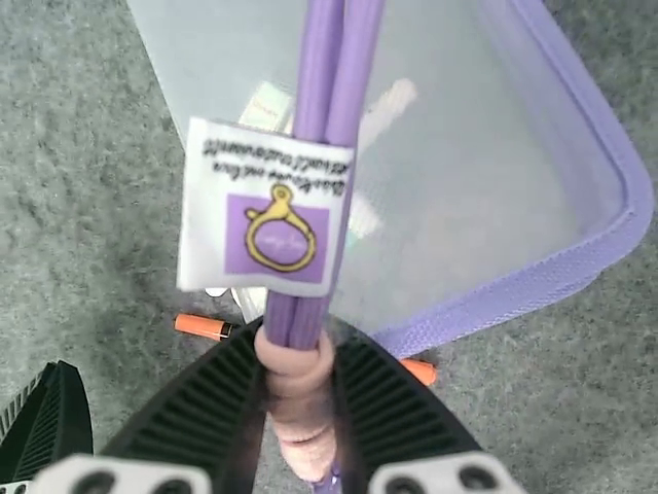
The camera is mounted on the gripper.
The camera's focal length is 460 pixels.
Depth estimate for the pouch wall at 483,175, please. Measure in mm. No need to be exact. 228 millimeters
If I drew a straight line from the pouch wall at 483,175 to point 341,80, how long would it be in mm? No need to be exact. 160 millimeters
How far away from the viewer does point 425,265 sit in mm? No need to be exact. 240 millimeters
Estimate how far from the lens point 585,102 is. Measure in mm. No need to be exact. 203 millimeters
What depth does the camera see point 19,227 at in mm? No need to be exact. 253 millimeters
